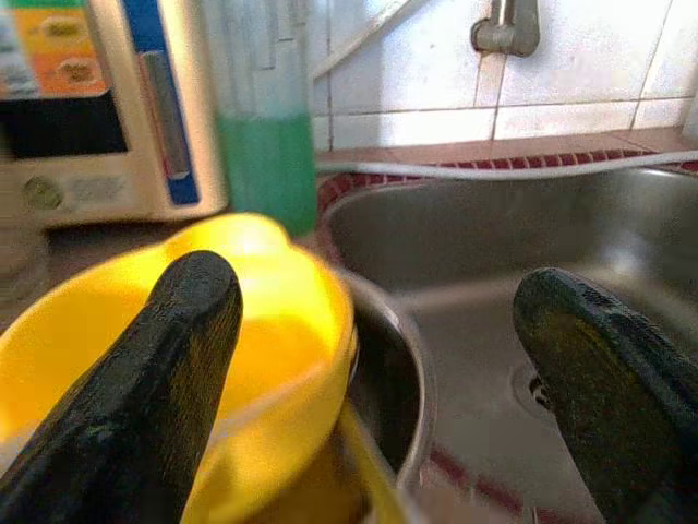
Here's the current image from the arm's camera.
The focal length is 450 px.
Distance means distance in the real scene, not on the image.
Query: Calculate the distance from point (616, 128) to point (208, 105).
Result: 51.0 cm
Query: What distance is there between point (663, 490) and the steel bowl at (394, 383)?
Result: 11.0 cm
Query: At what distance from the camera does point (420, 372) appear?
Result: 16.0 cm
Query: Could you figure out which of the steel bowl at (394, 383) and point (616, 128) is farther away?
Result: point (616, 128)
